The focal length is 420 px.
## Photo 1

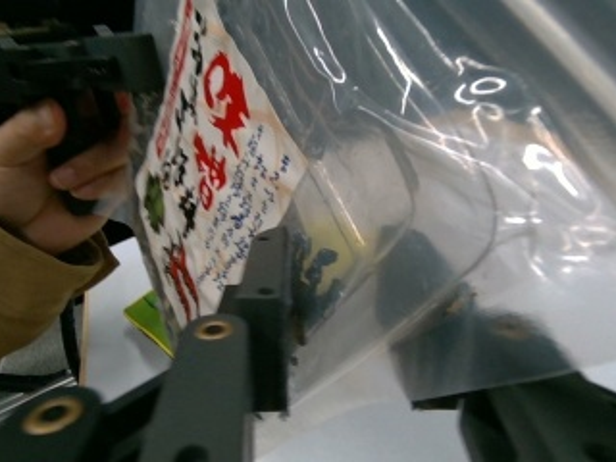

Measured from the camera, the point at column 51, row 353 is 137.6 cm away.
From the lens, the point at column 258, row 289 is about 8.2 cm away.
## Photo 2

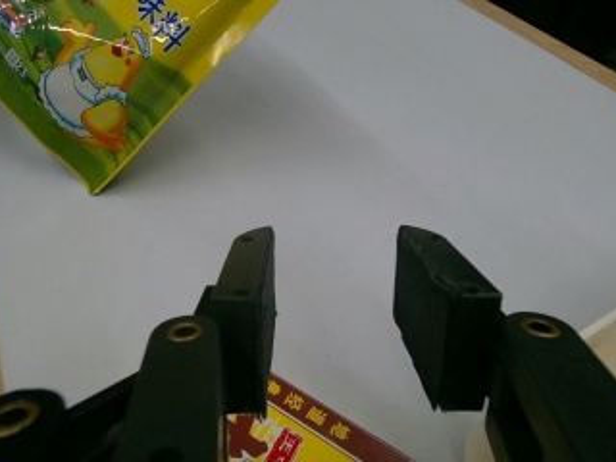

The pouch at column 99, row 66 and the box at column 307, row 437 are 23.0 cm apart.
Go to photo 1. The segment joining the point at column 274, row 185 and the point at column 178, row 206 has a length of 6.6 cm.
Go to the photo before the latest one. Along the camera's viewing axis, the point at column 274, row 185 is 14.2 cm out.
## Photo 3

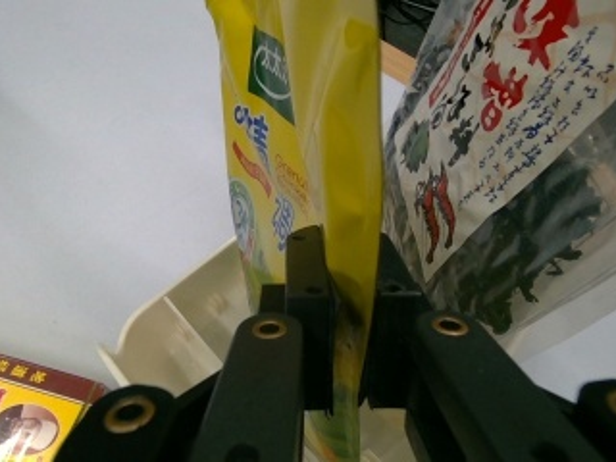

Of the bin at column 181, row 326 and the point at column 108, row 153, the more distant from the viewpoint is the point at column 108, row 153.
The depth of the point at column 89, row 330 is 25.7 cm.
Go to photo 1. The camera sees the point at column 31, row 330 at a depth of 30.2 cm.
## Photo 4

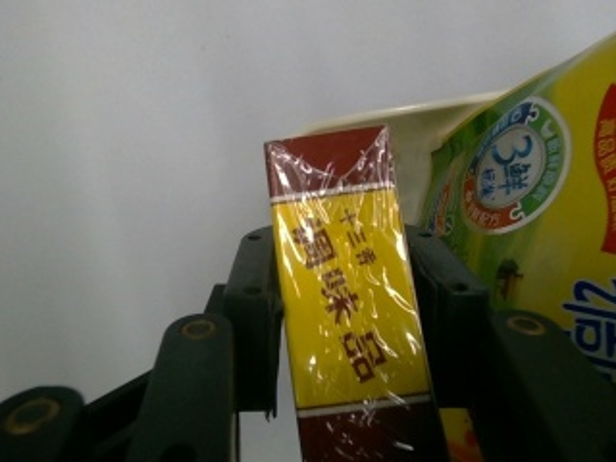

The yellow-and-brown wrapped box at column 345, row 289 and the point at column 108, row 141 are 16.3 cm apart.
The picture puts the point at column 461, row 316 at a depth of 7.4 cm.
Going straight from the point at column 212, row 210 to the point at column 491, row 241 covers 12.7 cm.
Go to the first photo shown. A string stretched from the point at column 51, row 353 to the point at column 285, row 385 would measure 160.0 cm.
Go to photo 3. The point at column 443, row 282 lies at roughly 18.0 cm from the camera.
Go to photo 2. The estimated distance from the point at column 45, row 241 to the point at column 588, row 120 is 41.8 cm.
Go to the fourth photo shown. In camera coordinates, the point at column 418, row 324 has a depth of 7.7 cm.
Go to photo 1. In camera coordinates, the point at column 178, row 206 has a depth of 18.7 cm.
